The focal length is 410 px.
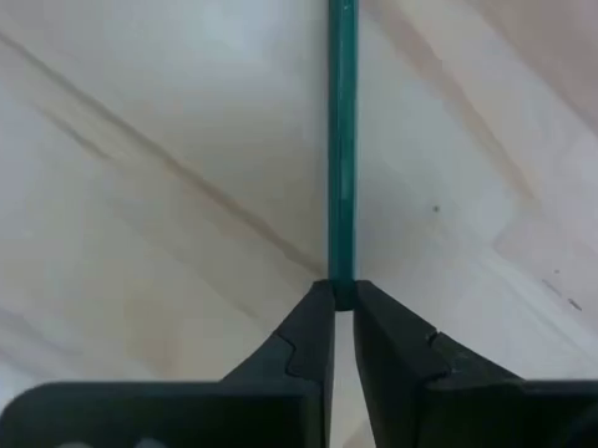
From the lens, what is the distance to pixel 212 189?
0.354 feet

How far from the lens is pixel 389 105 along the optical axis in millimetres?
108

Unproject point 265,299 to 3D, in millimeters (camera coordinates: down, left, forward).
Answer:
(22, 9, 117)

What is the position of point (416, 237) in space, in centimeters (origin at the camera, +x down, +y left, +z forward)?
(0.4, -3.4, 11.8)

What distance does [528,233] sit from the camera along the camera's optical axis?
12.2cm

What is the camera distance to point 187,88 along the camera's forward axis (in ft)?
0.334

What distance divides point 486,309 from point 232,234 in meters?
0.082

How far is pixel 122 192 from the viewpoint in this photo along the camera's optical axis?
0.106 meters

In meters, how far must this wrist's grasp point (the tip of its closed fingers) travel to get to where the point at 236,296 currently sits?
0.031

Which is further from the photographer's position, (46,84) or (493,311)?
(493,311)

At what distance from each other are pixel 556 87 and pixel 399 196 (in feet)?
0.177

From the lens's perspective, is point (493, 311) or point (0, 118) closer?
point (0, 118)

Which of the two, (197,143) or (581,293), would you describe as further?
(581,293)

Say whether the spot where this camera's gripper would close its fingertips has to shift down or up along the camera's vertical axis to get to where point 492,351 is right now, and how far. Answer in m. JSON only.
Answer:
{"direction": "down", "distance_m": 0.022}

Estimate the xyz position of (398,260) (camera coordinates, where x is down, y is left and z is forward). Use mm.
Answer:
(11, -29, 119)

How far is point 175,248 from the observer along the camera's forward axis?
11.0 centimetres

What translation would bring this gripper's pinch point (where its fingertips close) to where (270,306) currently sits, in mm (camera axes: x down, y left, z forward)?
(5, 20, 9)

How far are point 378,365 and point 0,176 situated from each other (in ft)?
0.333

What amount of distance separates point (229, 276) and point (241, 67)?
0.056 meters

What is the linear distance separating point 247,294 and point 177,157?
0.139 ft

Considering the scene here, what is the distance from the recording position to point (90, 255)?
0.108 m

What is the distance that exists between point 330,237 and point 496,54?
6.7cm

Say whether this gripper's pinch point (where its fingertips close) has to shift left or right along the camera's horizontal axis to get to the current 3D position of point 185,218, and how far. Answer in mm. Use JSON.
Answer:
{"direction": "left", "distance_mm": 42}

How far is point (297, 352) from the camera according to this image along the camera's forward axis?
0.218ft

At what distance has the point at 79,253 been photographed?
108mm
